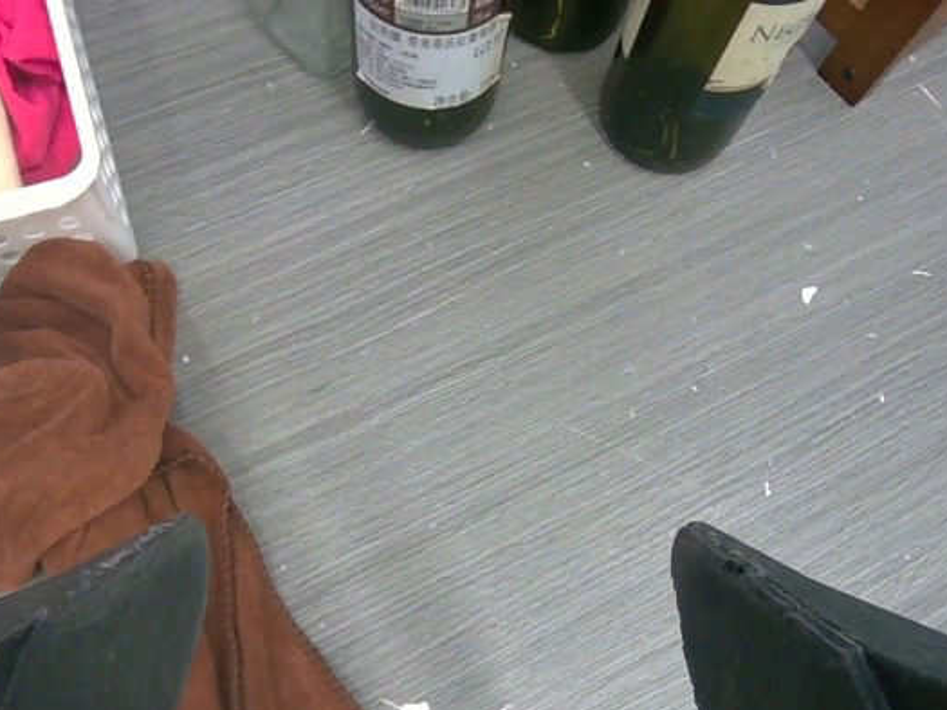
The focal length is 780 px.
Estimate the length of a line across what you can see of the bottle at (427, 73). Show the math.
True size ≈ 6.5 cm
Edges: (358, 73), (498, 73)
Apparent size = 498 - 358 = 140 px
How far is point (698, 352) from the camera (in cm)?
38.1
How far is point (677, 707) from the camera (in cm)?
33.6
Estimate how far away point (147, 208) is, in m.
0.38
